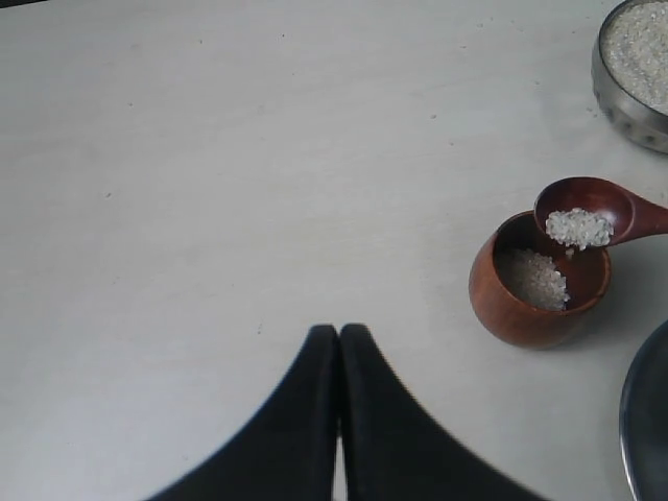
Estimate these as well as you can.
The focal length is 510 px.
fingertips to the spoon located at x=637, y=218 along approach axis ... 16.4 centimetres.
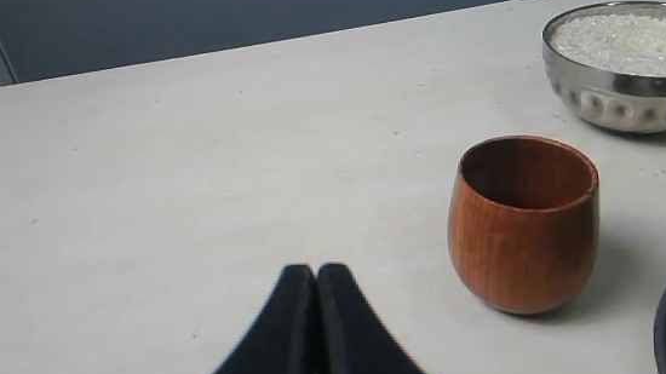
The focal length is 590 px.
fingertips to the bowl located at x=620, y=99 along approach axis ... 29.4 centimetres.
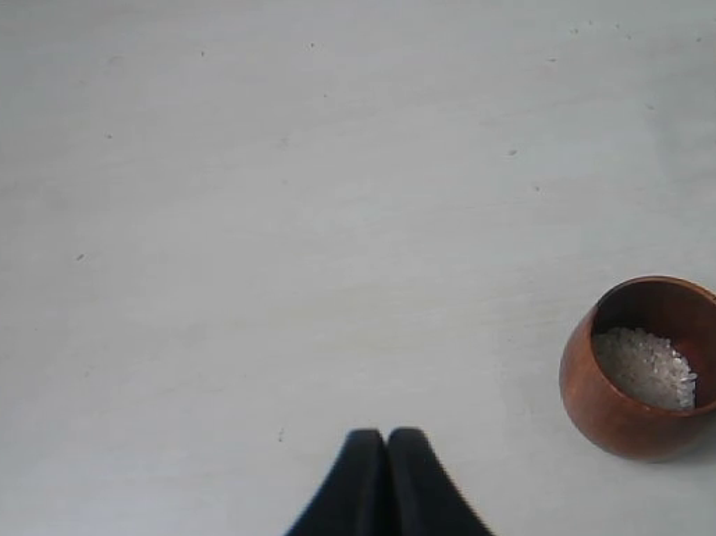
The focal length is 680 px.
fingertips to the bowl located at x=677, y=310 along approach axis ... 20.5 centimetres.
